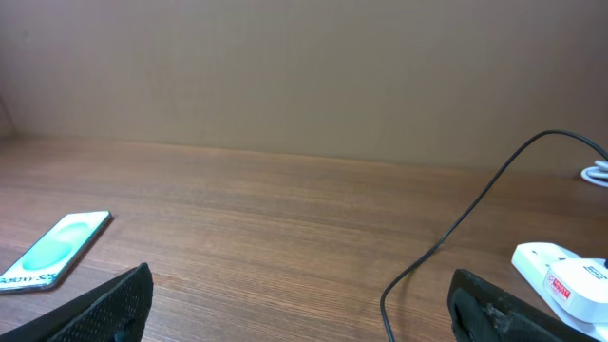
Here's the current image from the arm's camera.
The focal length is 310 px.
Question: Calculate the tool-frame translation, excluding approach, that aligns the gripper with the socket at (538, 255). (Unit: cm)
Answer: 25.0 cm right, then 14.5 cm down

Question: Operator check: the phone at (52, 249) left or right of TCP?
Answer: left

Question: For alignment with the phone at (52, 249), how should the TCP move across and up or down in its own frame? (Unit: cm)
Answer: 31.6 cm left, then 18.0 cm down

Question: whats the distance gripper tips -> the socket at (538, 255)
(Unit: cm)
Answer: 34.4 cm

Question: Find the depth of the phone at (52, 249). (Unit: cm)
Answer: 38.5 cm

